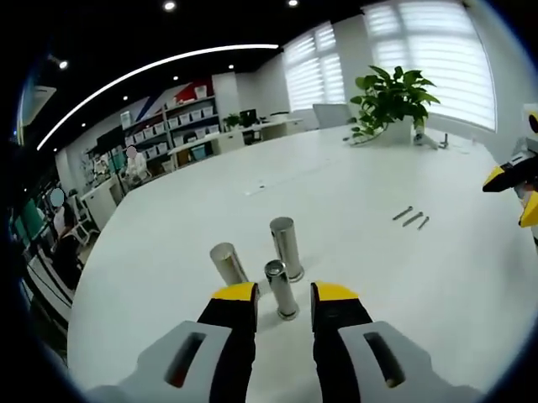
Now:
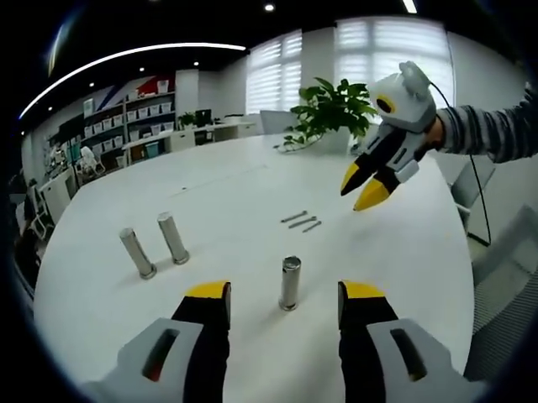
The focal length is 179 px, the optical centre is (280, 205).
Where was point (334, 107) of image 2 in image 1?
[395, 95]
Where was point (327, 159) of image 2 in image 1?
[397, 150]
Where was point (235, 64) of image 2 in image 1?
[271, 63]
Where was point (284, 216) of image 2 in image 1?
[393, 213]
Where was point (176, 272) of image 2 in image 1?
hidden
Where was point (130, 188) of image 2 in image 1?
[190, 190]
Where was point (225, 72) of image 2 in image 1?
[262, 72]
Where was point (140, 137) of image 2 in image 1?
[185, 142]
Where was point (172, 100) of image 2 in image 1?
[213, 104]
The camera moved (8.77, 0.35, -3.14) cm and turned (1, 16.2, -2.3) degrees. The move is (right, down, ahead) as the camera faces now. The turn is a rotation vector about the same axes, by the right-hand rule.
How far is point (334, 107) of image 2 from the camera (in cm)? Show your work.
Same point in image 1: (395, 95)
Lens distortion: too large to triangulate
Depth by eye ~ 63.4 cm
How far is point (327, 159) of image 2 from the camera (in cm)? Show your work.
Same point in image 1: (397, 150)
Lens distortion: too large to triangulate
Depth by eye ~ 65.2 cm
